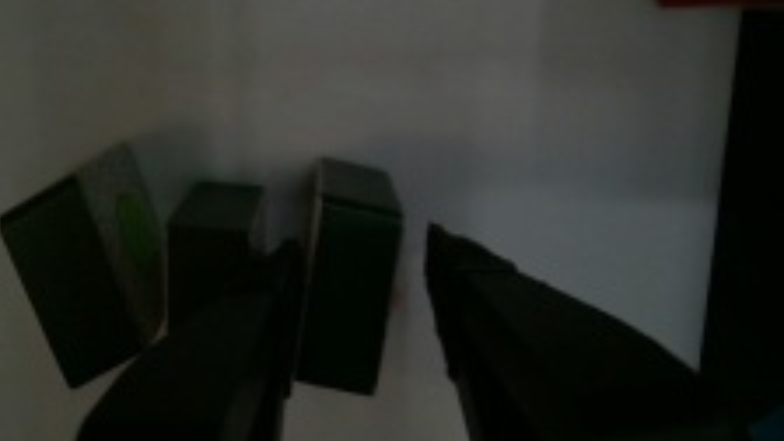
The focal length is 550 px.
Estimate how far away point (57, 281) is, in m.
0.124
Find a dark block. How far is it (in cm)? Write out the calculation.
Location: (355, 215)
Edge pixels: (309, 273), (389, 281)
Size in pixels = √((389 - 309)² + (281 - 273)²) = 80 px
Physical size ≈ 1.9 cm
Depth = focal length · physical size / size in pixels = 550 · 1.9 / 80 = 13.1 cm
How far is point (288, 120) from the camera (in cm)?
15.6
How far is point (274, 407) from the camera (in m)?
0.119
